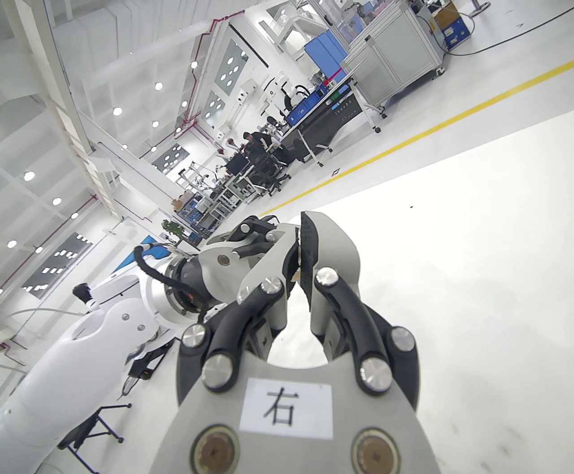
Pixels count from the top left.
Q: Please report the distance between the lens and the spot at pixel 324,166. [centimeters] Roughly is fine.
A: 319 centimeters.
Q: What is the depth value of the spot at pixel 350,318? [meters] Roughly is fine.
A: 0.07 meters.
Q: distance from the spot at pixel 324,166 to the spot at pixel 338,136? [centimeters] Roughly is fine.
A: 88 centimeters.
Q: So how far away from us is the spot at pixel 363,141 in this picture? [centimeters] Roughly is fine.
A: 269 centimeters.
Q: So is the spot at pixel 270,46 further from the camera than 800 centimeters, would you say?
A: No.
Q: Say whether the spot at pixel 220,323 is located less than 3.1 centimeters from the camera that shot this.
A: No.
